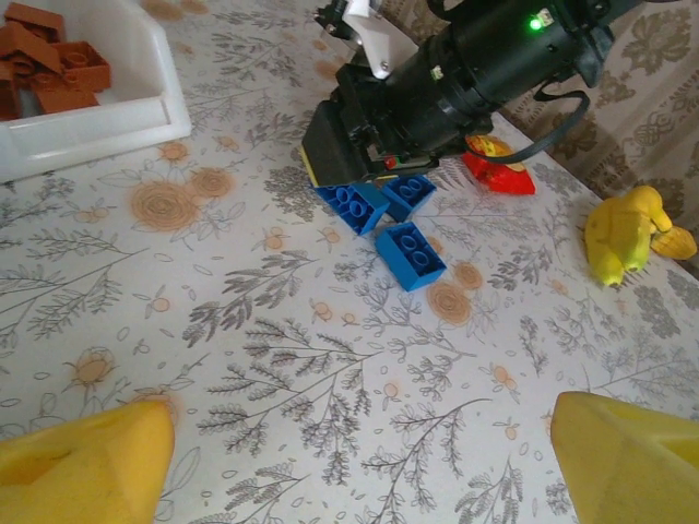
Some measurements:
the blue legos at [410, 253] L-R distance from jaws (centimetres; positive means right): 4.1
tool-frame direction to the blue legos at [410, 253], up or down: down
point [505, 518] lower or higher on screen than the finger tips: lower
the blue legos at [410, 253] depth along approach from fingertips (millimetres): 229
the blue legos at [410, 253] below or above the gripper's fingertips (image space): above
